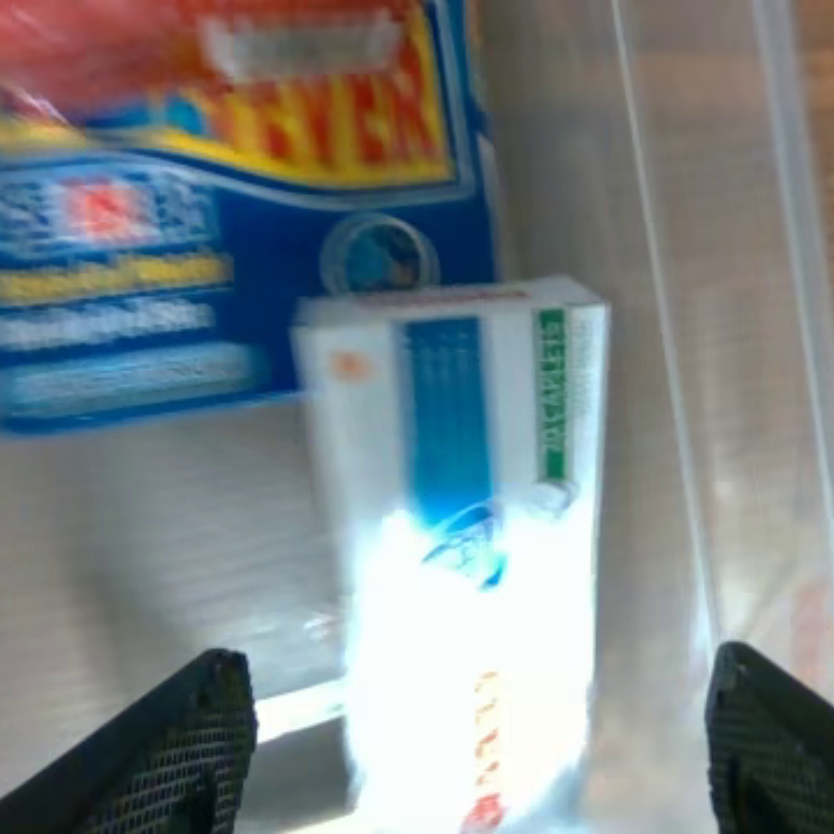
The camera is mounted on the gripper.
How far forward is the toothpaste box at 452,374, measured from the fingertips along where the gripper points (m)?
0.044

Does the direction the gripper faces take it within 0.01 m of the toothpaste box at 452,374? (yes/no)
No.

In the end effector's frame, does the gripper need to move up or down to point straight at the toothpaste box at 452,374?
up

